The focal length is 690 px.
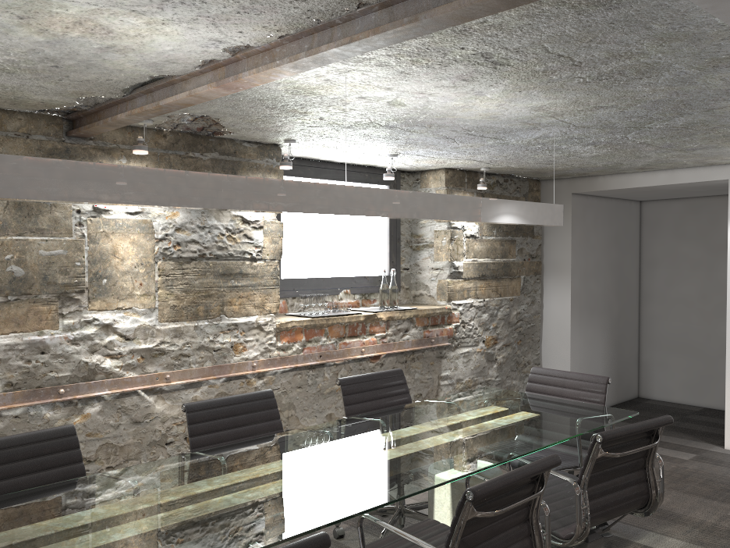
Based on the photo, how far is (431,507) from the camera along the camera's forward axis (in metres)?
3.12

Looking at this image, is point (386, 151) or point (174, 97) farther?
point (386, 151)

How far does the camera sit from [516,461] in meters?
3.40

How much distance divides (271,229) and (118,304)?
1047mm

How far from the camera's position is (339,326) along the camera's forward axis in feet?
15.1

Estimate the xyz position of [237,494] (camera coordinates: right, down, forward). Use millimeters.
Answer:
(-411, 710, 2227)

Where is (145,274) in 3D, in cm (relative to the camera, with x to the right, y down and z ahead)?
(-116, 0, 366)

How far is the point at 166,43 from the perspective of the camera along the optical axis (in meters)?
2.18

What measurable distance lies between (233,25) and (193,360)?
89.5 inches

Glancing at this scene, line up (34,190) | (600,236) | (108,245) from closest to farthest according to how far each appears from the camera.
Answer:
(34,190) → (108,245) → (600,236)

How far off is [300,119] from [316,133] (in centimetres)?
43

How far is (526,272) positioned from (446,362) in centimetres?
129

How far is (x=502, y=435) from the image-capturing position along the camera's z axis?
2953 mm

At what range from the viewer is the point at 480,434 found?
2.97 m

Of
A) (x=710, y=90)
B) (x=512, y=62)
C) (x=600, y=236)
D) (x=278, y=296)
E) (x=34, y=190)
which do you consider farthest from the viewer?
(x=600, y=236)

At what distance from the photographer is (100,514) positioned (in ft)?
6.76

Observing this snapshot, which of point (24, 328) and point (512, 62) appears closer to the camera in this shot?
point (512, 62)

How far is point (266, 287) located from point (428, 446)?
176 centimetres

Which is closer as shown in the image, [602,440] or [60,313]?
[602,440]

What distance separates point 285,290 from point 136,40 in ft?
8.95

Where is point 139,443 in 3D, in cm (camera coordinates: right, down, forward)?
(-119, 90, 365)

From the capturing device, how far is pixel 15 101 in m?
3.01

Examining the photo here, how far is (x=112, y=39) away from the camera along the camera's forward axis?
215 cm
